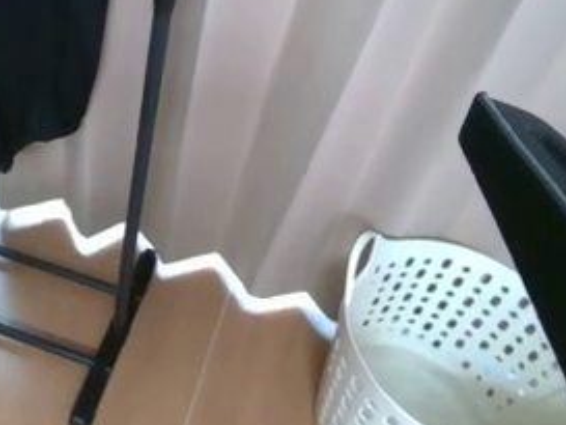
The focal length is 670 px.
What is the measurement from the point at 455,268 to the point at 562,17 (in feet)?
1.66

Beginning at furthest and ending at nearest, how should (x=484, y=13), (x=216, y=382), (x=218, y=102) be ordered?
(x=216, y=382) → (x=218, y=102) → (x=484, y=13)

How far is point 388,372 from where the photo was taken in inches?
53.09

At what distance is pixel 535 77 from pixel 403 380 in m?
0.66

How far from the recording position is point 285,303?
56.21 inches

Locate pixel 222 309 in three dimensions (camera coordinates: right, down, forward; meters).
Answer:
(-0.129, 0.197, 1.387)

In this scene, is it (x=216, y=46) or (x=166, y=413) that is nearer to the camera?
(x=216, y=46)

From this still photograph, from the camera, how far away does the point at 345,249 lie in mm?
1283

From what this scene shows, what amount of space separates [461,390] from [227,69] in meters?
0.77

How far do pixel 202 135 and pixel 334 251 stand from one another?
357 millimetres

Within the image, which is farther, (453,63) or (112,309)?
(112,309)

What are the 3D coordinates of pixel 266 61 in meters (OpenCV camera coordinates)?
(-0.029, -0.240, 1.053)

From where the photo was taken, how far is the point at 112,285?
4.330ft

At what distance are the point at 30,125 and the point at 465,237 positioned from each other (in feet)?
2.44

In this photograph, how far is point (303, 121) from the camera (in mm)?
1063

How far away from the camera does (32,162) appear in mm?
1276

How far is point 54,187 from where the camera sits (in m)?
1.35

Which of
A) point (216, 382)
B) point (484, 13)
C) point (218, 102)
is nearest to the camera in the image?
point (484, 13)

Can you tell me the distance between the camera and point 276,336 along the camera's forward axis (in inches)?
54.51

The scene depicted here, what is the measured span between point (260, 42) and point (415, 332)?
651 mm

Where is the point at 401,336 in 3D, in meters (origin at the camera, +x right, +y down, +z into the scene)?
(0.214, 0.232, 1.351)

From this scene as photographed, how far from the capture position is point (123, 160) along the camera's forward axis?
1252mm

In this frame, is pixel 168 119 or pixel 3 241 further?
pixel 3 241
